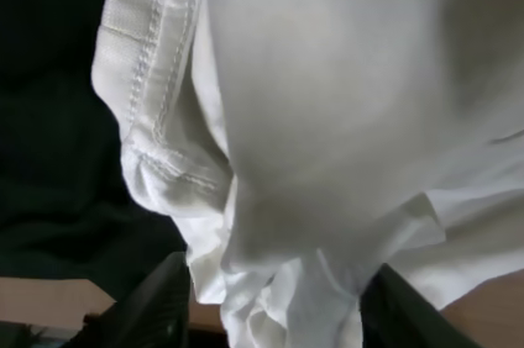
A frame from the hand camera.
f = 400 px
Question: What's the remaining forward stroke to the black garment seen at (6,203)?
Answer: 10.1 centimeters

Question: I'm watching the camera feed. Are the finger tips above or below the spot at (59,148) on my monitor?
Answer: below

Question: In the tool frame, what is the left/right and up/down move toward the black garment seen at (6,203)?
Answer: 14.2 centimeters to the left, 5.5 centimeters down

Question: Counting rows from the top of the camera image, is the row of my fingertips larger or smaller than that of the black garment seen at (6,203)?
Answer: larger

